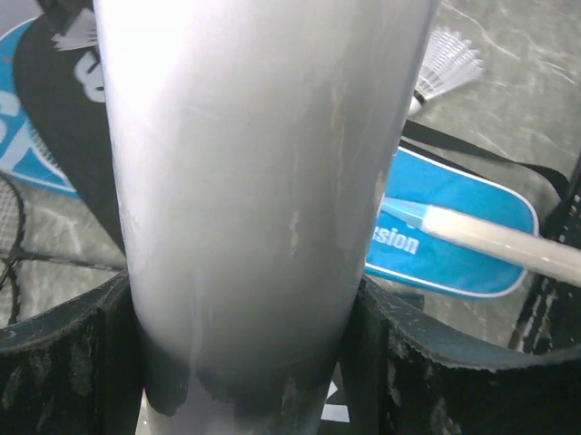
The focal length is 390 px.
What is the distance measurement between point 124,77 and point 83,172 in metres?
0.41

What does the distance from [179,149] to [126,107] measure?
0.041 ft

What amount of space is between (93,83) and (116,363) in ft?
1.49

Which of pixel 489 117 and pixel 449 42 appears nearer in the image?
pixel 449 42

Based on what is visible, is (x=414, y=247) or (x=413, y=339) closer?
(x=413, y=339)

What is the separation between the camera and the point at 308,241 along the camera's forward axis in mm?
73

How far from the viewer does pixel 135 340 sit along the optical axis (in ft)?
0.35

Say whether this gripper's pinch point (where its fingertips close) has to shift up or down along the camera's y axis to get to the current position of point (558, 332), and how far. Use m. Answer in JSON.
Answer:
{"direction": "down", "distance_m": 0.073}

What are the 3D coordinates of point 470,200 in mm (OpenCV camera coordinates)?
(154, -14, 347)

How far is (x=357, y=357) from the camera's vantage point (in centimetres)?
10.7

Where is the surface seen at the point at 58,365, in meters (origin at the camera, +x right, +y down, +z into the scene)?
(-0.042, 0.027, 0.068)

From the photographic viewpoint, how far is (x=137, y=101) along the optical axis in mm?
63

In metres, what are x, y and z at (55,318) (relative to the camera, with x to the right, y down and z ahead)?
(-0.052, 0.023, 0.083)

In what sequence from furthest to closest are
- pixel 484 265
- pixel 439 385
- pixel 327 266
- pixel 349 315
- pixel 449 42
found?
pixel 449 42 → pixel 484 265 → pixel 349 315 → pixel 327 266 → pixel 439 385

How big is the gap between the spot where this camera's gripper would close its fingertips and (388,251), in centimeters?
22.8

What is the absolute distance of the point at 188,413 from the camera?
3.90 inches

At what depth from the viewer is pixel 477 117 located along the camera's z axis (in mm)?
394

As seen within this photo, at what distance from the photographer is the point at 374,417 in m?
0.09

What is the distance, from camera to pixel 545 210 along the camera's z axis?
1.136ft

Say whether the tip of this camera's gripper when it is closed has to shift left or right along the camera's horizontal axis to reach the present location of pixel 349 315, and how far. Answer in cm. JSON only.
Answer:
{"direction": "right", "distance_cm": 3.2}

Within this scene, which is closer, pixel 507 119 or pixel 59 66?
pixel 507 119

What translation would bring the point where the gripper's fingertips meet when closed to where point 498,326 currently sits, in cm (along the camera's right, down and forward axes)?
(18.7, 7.1, 18.3)

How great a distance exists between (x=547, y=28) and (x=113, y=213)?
1.597 feet

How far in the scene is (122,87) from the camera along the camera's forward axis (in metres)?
0.06

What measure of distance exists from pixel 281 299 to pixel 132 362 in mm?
55

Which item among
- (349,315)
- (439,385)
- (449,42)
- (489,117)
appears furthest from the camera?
(489,117)

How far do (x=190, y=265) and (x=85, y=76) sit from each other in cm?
48.3
